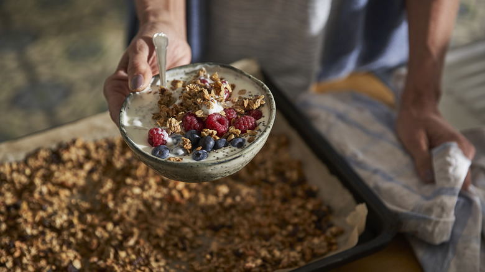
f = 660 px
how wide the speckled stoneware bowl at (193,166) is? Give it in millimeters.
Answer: 142mm
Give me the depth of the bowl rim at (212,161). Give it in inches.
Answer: 24.0in
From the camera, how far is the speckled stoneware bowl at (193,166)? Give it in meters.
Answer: 0.606m
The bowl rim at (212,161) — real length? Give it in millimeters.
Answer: 149mm
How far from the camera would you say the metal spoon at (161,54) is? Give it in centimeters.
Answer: 68.0cm
